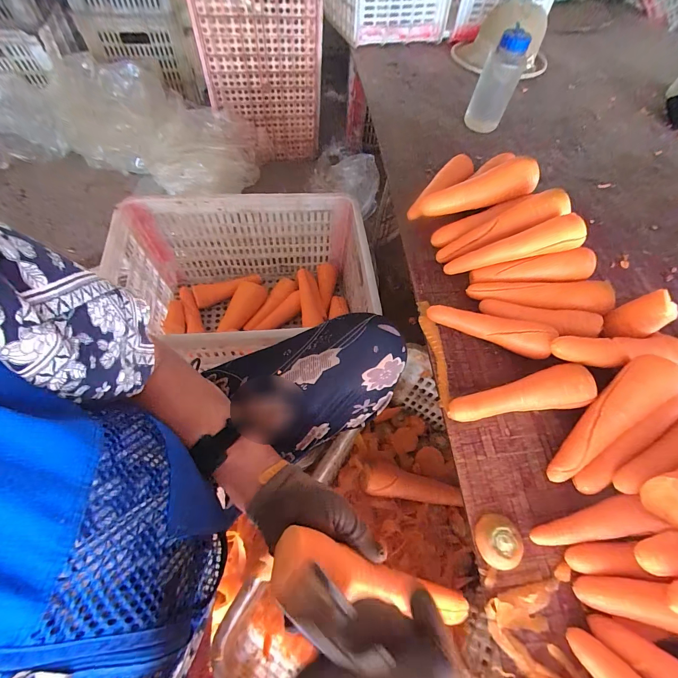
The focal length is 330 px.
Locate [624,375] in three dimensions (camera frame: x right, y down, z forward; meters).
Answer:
(0.362, 0.046, 0.415)

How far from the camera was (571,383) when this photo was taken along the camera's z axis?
0.426 metres

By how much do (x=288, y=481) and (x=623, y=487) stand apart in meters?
0.394

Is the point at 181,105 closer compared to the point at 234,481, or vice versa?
the point at 234,481

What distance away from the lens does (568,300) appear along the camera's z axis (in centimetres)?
50.7

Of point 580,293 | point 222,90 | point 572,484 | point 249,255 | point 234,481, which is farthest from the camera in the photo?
point 222,90

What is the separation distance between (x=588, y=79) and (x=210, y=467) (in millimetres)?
1320

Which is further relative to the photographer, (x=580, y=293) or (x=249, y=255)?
(x=249, y=255)

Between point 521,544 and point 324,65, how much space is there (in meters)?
1.579

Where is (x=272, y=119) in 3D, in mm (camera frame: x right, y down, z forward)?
(-217, -720, 1075)

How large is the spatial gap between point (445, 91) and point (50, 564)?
1.057 meters

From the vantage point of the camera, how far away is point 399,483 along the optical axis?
2.143ft

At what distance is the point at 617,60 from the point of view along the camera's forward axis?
0.938m

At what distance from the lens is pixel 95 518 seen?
220 mm

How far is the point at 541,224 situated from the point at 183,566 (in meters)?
0.622

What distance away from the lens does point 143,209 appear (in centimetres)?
70.1

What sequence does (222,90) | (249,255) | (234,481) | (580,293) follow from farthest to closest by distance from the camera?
(222,90), (249,255), (580,293), (234,481)

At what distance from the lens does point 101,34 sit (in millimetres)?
1067

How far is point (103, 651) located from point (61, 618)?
4.0cm

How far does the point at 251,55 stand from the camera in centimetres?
91.9

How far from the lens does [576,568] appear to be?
0.368 metres

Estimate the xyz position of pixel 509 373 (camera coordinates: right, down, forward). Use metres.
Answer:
(0.249, 0.051, 0.479)

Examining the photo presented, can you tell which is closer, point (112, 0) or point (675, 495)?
point (675, 495)
